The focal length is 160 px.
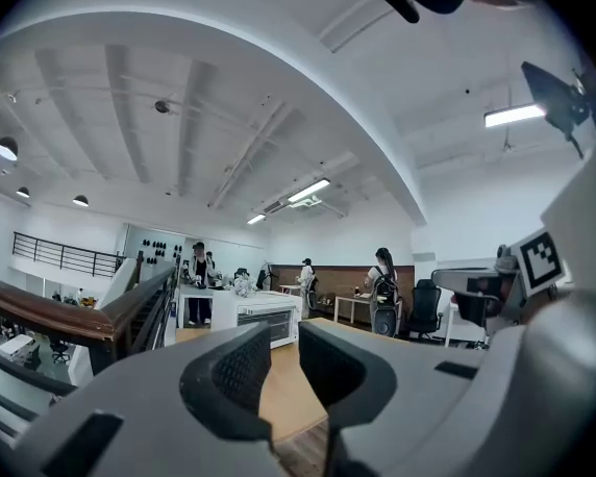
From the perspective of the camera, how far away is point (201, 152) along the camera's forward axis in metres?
3.111

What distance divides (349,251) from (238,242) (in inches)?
178.90

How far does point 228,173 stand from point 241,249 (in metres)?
3.611

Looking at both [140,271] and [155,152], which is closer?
[155,152]

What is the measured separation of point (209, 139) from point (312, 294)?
15.437 ft

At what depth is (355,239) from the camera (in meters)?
4.106

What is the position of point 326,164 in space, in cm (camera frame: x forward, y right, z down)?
(323.5, 63.7, -161.4)

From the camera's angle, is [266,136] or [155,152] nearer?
[266,136]

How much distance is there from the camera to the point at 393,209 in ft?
11.314

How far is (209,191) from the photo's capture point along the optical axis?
4.924 m

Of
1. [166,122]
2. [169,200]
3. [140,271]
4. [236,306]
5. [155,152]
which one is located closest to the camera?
[236,306]

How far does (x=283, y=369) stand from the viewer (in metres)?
0.559

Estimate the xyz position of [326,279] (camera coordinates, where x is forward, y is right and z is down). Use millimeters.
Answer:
(4682, 882, 1250)

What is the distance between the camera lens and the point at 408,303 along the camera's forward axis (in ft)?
9.276

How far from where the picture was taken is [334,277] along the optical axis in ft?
14.627

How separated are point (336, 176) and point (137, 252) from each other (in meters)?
8.037

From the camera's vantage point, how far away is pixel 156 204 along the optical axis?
15.186 ft

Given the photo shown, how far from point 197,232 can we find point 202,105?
189.57 inches

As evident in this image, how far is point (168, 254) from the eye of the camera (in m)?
5.489

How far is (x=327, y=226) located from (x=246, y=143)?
3274 millimetres

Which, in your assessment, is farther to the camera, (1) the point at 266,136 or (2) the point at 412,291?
(2) the point at 412,291

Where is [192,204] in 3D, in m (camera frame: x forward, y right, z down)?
(5.454, -4.224, -1.405)

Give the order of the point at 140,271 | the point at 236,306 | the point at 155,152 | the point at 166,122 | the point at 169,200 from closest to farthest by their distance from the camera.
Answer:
the point at 236,306 < the point at 166,122 < the point at 155,152 < the point at 140,271 < the point at 169,200
